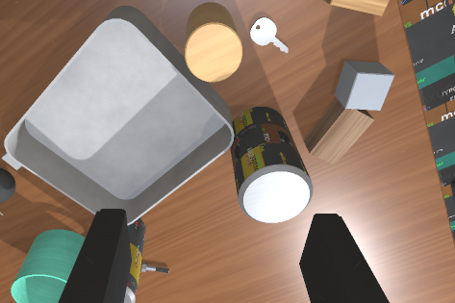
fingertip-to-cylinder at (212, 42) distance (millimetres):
195
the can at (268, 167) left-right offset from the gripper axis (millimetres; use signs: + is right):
52
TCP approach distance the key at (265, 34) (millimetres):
270
